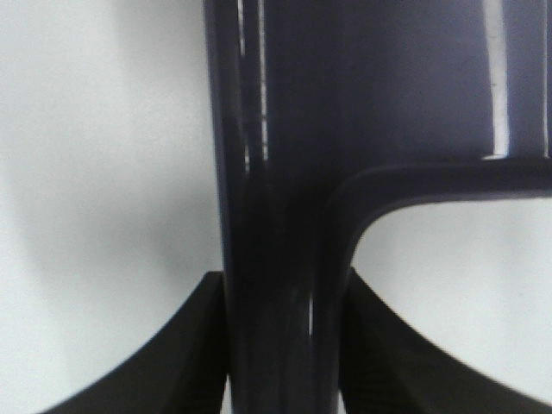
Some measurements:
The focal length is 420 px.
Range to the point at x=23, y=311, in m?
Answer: 0.136 m
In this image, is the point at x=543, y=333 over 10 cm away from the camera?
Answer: yep
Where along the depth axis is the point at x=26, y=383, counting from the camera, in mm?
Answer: 144 mm
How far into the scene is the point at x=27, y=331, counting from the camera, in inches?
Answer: 5.5 in
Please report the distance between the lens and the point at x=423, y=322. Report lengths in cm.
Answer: 15.0 cm
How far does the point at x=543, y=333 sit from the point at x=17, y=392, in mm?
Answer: 186 mm
